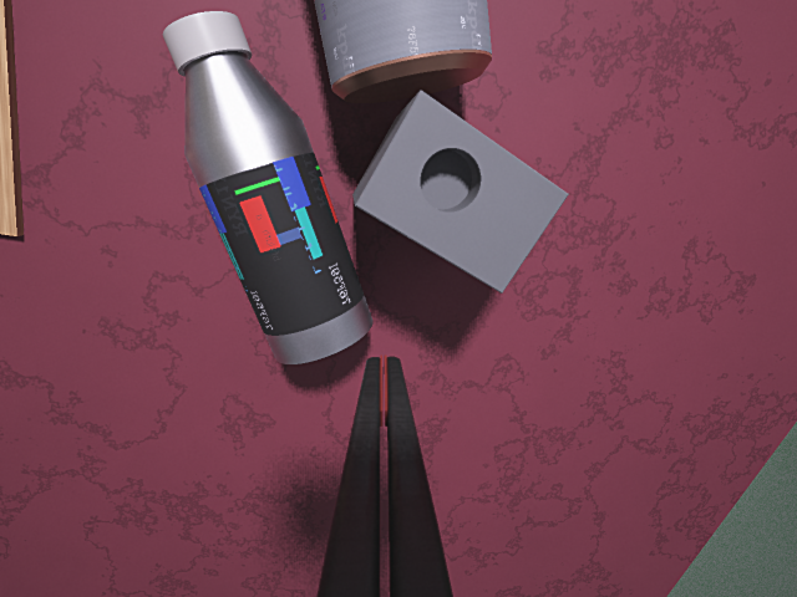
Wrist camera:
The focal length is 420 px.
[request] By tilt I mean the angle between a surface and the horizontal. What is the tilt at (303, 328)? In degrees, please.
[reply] 6
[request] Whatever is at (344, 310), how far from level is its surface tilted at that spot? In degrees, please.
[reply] 40
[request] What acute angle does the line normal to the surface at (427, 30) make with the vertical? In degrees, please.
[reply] 3
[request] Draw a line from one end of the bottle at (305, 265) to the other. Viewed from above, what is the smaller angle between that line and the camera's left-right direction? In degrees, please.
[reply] 73
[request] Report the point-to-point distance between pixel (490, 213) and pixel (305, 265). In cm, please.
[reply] 8
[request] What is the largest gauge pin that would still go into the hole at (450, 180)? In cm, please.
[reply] 2
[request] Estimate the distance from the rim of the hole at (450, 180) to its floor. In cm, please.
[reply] 1
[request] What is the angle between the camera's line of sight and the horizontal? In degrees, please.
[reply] 72
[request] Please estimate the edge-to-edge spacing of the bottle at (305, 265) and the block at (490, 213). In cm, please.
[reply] 1
